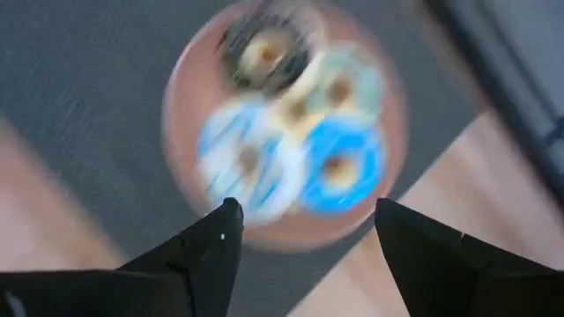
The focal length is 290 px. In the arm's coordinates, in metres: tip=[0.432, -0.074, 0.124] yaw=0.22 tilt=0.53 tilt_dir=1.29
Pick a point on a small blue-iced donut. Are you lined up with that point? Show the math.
Small blue-iced donut: pixel (344, 143)
Going straight down, the gripper lands at: (269, 201)
Offset right in the image ~ 0.054 m
Offset up in the image ~ 0.039 m
Image right, in the arm's axes = (cos(yaw), sin(yaw)) = (cos(0.22), sin(0.22)) = (0.976, 0.218)
Image up, in the arm's axes = (-sin(yaw), cos(yaw)) = (-0.218, 0.976)
Move = offset right * image right + offset up * image up = 0.054 * (0.976, 0.218) + 0.039 * (-0.218, 0.976) = (0.044, 0.050) m
Target = tip + move = (0.432, -0.074) + (0.044, 0.050) = (0.476, -0.024) m
Length of the move = sqrt(0.044**2 + 0.050**2) = 0.067 m
Lined up (within 0.02 m)? 0.067 >= 0.02, so no
